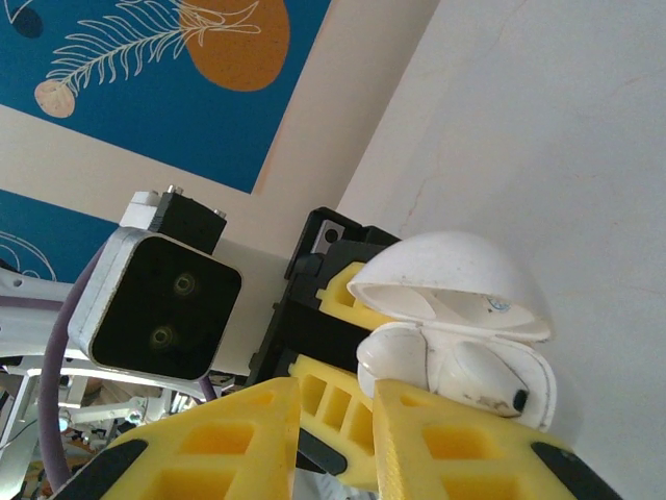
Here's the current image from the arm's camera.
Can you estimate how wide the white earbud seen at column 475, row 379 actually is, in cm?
around 1.0 cm
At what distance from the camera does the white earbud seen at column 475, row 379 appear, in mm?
around 75 mm
